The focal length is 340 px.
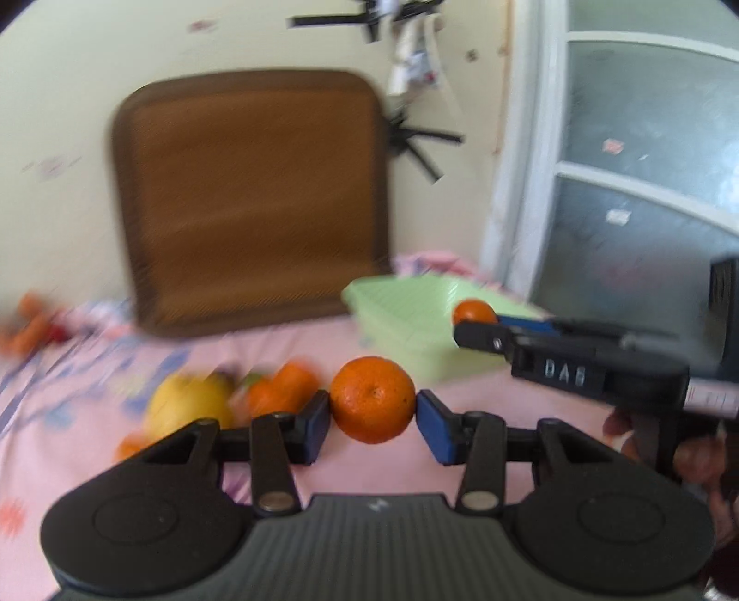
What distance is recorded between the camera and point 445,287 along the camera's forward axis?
0.461 metres

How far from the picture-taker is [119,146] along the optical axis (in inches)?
11.53

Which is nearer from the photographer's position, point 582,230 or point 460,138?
point 582,230

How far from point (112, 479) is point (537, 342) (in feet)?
0.542

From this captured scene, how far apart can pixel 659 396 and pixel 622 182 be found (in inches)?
19.62

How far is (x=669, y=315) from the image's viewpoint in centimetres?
39.5

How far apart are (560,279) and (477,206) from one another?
0.717 ft

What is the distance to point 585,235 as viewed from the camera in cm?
51.0

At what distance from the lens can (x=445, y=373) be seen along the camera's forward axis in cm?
31.0

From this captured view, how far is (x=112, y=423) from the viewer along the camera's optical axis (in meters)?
0.208

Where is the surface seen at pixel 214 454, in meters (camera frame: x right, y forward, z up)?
(-0.043, 0.079, -0.036)

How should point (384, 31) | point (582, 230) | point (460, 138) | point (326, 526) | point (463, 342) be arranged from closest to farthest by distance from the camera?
point (326, 526)
point (463, 342)
point (384, 31)
point (582, 230)
point (460, 138)

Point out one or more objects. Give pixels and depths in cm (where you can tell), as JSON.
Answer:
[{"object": "yellow grapefruit", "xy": [189, 407], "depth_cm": 18.4}, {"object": "basket", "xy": [402, 315]}]

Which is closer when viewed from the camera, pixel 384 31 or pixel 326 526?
pixel 326 526

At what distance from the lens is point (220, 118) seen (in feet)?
1.132

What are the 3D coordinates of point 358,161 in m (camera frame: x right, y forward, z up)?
(-0.028, 0.462, 0.226)

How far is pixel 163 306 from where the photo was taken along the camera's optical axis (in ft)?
1.299

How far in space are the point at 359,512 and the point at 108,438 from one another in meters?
0.253
